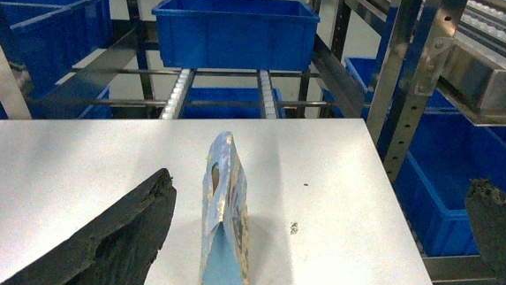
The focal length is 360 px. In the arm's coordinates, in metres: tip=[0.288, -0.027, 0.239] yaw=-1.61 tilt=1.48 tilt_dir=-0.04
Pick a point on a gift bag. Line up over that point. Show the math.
Gift bag: at (225, 230)
Where the gripper would land: below the picture
Offset right in the picture ≈ -0.054 m
Offset up in the picture ≈ 0.122 m
Picture right, in the arm's axes = (cos(yaw), sin(yaw)) = (cos(-1.61), sin(-1.61)) = (-0.039, -0.999)
Picture up, in the arm's axes = (-sin(yaw), cos(yaw)) = (0.999, -0.039)
Move = offset right · picture right + offset up · picture up = -0.054 · (-0.039, -0.999) + 0.122 · (0.999, -0.039) = (0.124, 0.049) m
New position = tip + move = (0.288, -0.027) + (0.124, 0.049) = (0.412, 0.022) m
Distance to move = √(0.124² + 0.049²) = 0.133 m
Lined up before moving (within 0.02 m)? 0.133 ≥ 0.02, so no
